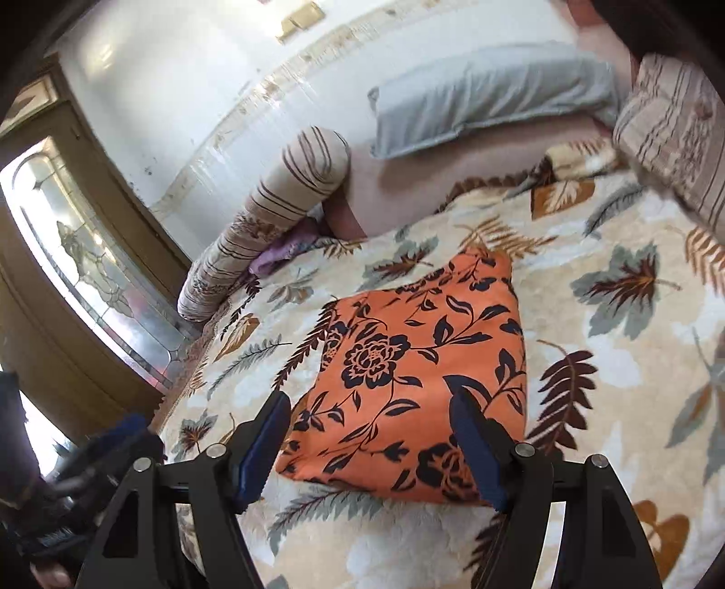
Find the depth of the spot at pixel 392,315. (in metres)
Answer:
It's roughly 0.321m from the lens.
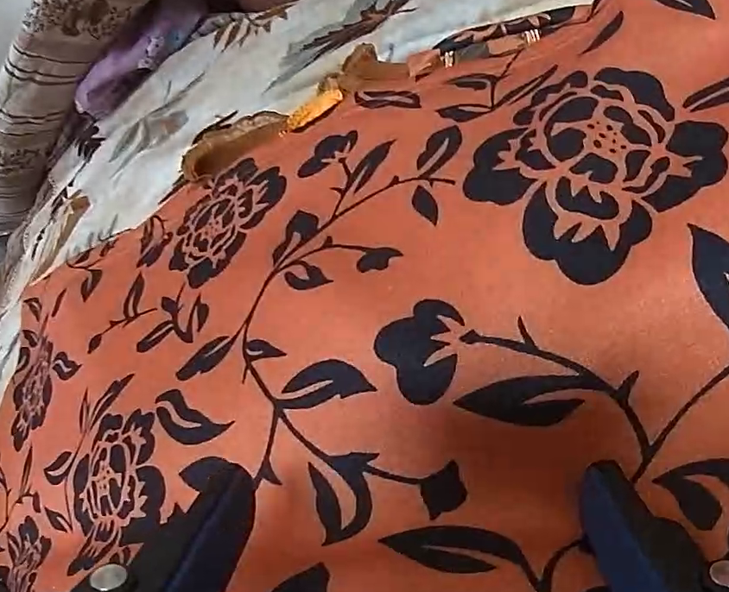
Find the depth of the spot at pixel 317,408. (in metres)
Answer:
It's roughly 0.133m from the lens.
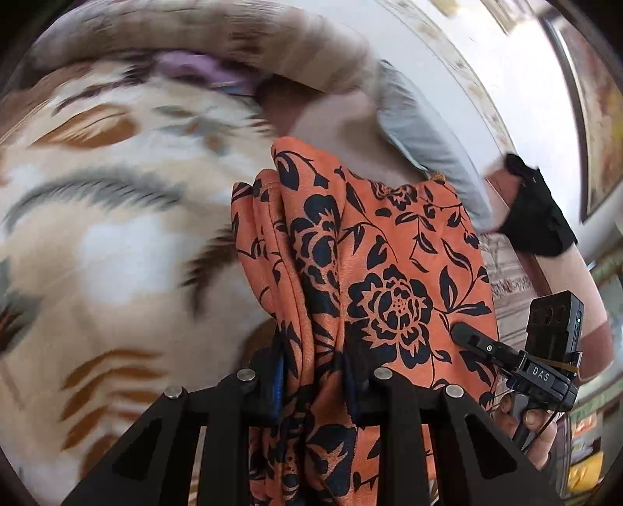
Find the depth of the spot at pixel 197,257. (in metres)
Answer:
It's roughly 0.221m from the lens.
